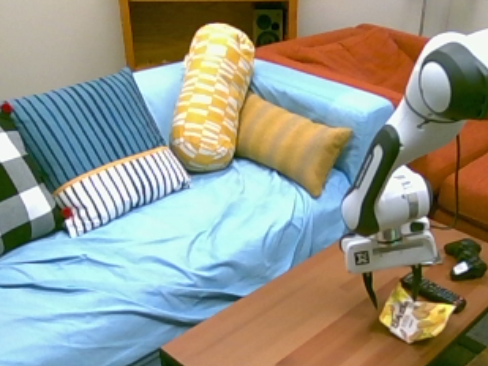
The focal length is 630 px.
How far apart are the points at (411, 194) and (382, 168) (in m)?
0.136
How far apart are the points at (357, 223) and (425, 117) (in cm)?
25.4
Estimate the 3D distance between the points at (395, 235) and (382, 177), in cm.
24.9
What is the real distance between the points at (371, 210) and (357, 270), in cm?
24.5
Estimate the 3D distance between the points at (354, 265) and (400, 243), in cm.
10.9
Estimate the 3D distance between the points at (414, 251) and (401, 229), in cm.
7.2
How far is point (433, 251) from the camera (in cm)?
135.2
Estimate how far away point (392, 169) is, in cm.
107.4
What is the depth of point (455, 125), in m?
1.003
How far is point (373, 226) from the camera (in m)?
1.173
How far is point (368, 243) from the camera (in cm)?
134.5
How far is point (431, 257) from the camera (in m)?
1.360
